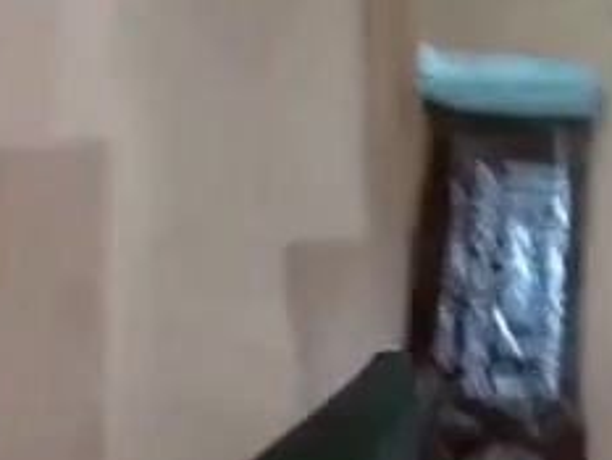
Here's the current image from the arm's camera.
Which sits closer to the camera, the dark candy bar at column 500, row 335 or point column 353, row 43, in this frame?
The dark candy bar at column 500, row 335
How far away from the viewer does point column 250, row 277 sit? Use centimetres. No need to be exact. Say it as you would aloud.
Fourteen centimetres
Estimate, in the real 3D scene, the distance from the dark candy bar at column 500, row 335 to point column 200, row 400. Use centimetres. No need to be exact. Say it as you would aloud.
Five centimetres
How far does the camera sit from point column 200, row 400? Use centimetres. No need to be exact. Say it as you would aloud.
Fourteen centimetres
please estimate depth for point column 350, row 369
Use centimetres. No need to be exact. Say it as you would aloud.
Fourteen centimetres
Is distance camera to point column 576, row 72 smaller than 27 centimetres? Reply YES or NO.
YES
